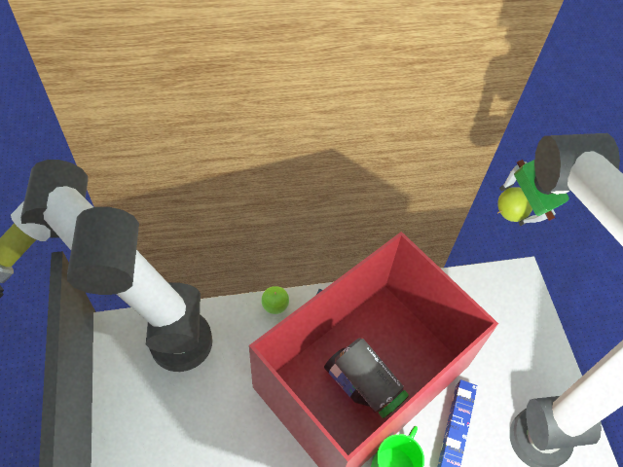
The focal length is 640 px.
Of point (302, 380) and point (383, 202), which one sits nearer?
point (302, 380)

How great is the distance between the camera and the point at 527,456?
4.009 ft

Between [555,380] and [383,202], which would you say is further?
[383,202]

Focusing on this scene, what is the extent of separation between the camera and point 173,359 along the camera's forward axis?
1.297 m

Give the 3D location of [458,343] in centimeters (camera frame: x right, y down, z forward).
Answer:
(30.7, 23.2, 132.1)

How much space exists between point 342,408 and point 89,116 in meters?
0.799

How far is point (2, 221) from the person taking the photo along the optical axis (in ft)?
8.347

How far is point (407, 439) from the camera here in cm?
117.9

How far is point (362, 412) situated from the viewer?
1.287 metres

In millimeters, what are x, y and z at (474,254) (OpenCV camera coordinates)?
(664, 85, 2562)

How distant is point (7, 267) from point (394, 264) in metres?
0.745

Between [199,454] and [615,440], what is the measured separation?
5.307 ft

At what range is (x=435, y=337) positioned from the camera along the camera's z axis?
1.382m

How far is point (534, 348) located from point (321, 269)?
85.2cm

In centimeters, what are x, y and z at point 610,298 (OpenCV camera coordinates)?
(119.3, 25.8, 248.1)

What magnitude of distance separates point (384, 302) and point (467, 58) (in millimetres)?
568

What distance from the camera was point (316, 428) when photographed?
1.065 m

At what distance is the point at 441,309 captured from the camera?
129.8 centimetres

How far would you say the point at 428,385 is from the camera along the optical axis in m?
1.097

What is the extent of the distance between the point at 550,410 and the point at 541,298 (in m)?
0.376
